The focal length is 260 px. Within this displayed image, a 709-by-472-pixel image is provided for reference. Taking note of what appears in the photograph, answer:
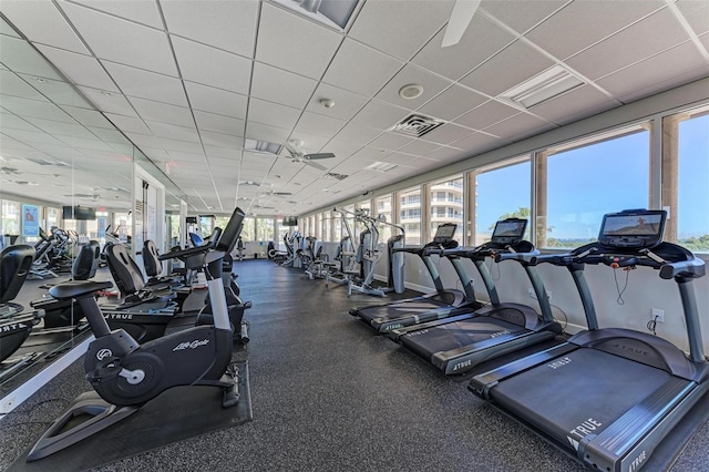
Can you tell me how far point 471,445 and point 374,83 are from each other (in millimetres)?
3005

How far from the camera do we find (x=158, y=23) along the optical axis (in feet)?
6.24

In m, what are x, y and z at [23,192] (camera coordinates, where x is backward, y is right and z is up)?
(-2.77, -3.51, 0.46)

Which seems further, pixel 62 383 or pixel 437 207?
pixel 437 207

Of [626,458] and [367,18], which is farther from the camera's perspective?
[367,18]

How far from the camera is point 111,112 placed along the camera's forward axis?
329cm

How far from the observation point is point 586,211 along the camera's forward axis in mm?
3402

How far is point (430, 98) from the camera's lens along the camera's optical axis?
113 inches

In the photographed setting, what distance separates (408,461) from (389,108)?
323 centimetres

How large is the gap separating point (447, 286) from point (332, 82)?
4.25m

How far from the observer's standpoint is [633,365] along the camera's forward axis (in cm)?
218

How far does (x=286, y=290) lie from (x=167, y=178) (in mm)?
4349

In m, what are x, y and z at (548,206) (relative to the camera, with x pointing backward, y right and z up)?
(-3.84, 2.86, 0.43)

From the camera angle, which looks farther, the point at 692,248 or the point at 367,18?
the point at 692,248

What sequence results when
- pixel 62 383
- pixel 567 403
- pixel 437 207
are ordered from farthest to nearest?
1. pixel 437 207
2. pixel 62 383
3. pixel 567 403

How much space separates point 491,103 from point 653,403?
2934 mm

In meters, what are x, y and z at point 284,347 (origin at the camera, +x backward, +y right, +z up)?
(-2.88, -0.78, -1.23)

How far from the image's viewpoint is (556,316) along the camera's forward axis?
3.51m

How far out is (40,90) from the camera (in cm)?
279

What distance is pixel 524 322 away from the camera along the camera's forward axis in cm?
310

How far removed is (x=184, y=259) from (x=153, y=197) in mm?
5375

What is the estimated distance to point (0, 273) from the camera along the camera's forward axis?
2.16 metres

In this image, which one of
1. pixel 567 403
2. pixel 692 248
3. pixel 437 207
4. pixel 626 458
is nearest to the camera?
pixel 626 458
